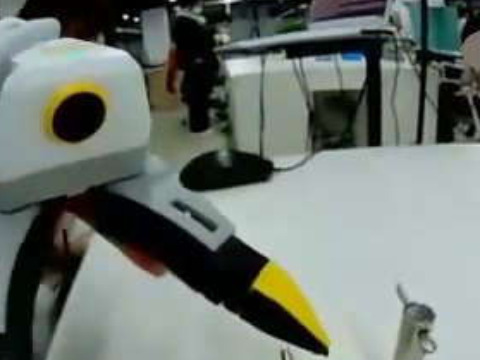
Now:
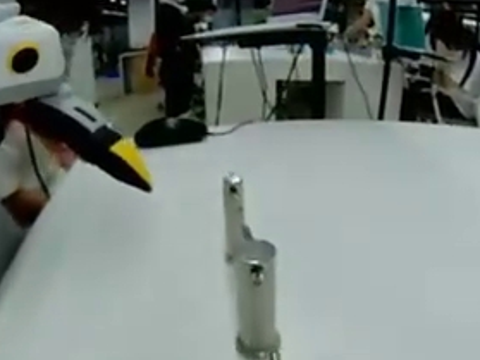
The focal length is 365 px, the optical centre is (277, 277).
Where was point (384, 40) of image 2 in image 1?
[417, 44]
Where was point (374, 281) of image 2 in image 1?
out of view
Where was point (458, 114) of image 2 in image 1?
out of view
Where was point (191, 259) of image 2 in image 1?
out of view
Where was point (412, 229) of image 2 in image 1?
out of view
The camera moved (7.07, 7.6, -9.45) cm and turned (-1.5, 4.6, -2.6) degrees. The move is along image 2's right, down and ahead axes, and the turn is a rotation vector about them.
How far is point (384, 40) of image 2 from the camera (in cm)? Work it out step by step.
Same point in image 1: (417, 44)
Lens distortion: too large to triangulate
Depth by eye ≈ 156.2 cm
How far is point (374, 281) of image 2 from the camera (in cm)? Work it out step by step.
Same point in image 1: out of view, so can't triangulate
Depth by eye ≈ 25.0 cm
